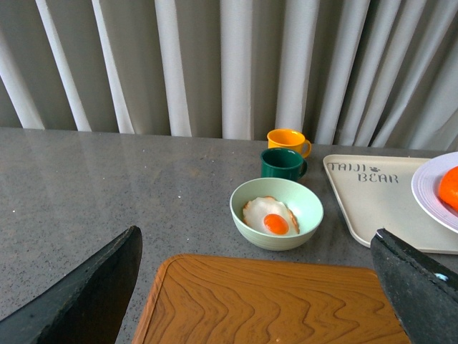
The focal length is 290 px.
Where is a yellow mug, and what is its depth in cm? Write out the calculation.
Position in the image: (290, 139)
Edges: (267, 135), (311, 147)
Size in pixels = sqrt((311 - 267)**2 + (147 - 135)**2) = 46 px
Actual size ~ 9.7 cm
Distance from the camera = focal length * actual size / size in pixels = 290 * 9.7 / 46 = 61.2 cm
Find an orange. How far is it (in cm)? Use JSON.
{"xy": [449, 183], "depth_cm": 43.5}
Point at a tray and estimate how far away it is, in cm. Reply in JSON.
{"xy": [371, 185], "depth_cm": 54.5}
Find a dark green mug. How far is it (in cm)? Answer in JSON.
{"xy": [274, 158], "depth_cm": 52.8}
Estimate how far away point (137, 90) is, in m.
0.67
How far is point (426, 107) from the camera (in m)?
0.64
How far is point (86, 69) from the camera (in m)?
0.66
